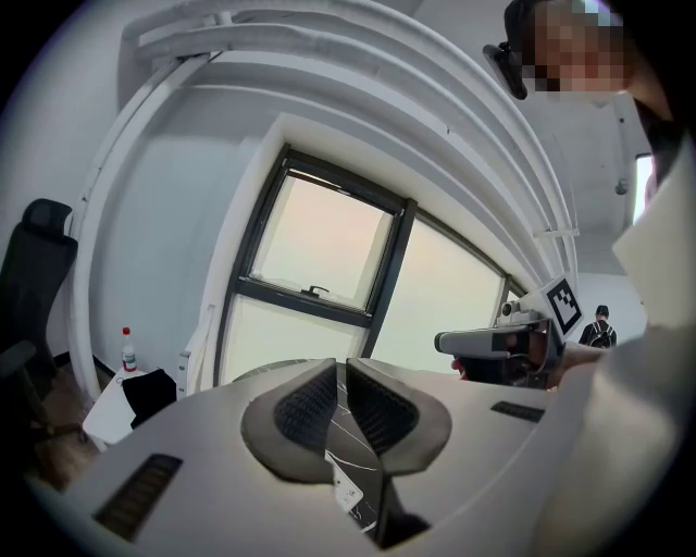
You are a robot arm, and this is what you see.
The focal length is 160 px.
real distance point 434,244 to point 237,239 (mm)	1386
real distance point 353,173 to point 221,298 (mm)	1096
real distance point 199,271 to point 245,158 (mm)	521
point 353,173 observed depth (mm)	975
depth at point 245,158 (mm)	553
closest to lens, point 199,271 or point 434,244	point 199,271
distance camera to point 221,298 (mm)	740
